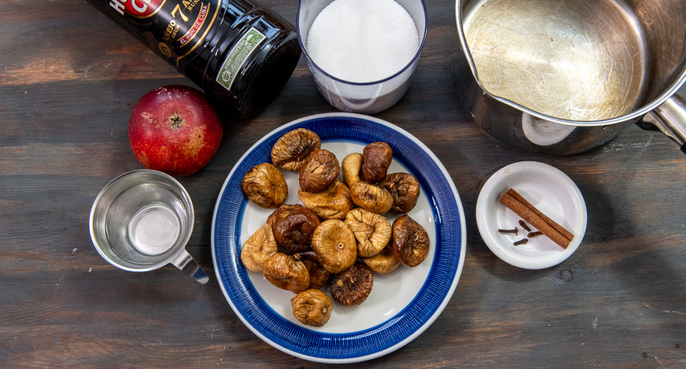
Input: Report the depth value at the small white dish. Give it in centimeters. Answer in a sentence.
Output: Along the camera's viewing axis, the small white dish is 45.1 cm out.
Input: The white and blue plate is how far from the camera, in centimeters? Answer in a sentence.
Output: The camera is separated from the white and blue plate by 42.4 cm.
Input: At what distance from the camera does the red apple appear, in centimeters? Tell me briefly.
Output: The depth at the red apple is 42.7 cm.
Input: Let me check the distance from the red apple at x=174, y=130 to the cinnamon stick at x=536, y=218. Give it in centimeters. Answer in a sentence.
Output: The segment joining the red apple at x=174, y=130 and the cinnamon stick at x=536, y=218 has a length of 30.4 cm.
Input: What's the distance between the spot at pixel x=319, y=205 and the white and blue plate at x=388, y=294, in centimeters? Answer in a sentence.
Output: The direct distance between the spot at pixel x=319, y=205 and the white and blue plate at x=388, y=294 works out to 9.1 cm.
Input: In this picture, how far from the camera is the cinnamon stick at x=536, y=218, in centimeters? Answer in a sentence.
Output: The cinnamon stick at x=536, y=218 has a depth from the camera of 43.4 cm.
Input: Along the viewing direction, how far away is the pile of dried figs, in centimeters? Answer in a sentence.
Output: The z-distance from the camera to the pile of dried figs is 39.9 cm.
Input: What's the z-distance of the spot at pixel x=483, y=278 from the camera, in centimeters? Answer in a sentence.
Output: The distance between the lens and the spot at pixel x=483, y=278 is 44.3 cm.
